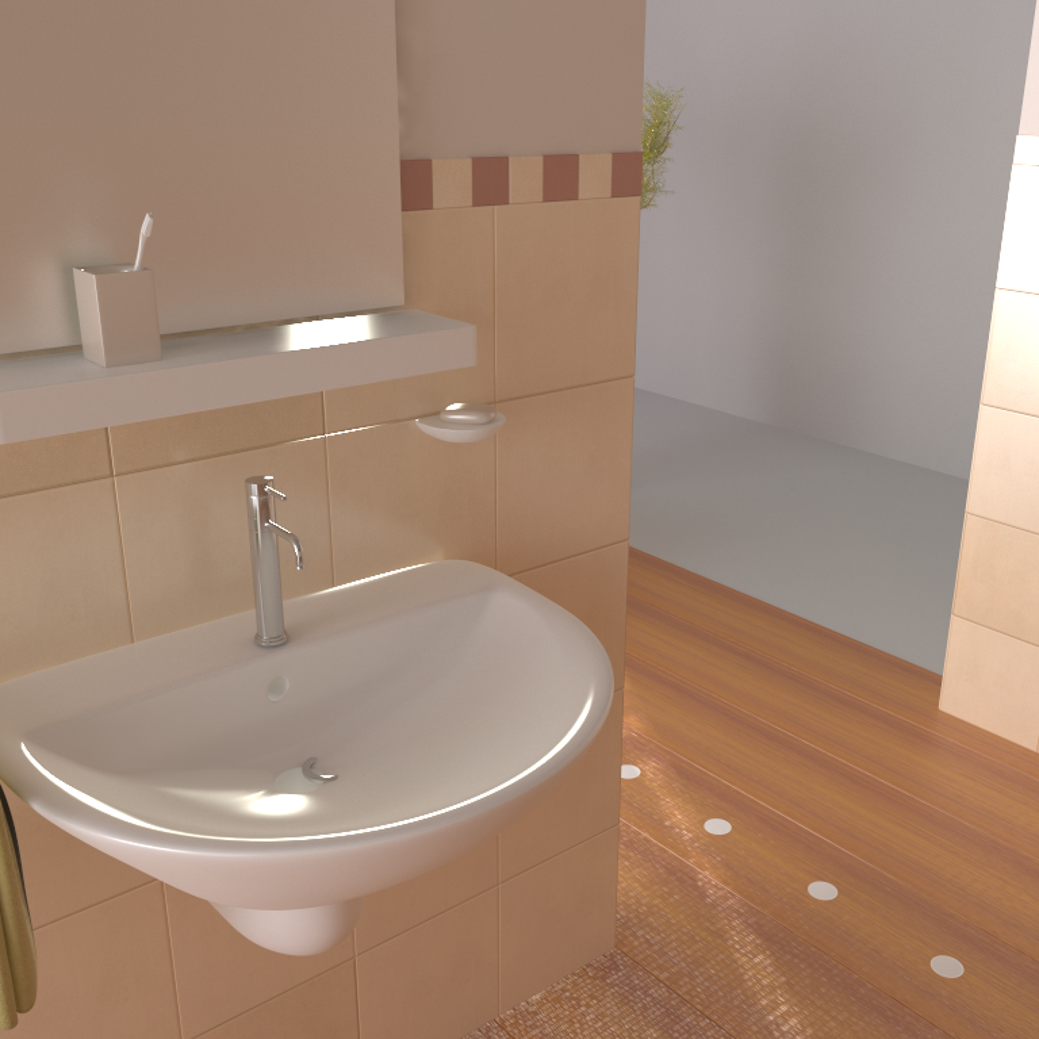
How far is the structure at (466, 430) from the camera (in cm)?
159.2
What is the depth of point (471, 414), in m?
1.575
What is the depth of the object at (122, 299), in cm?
121.2
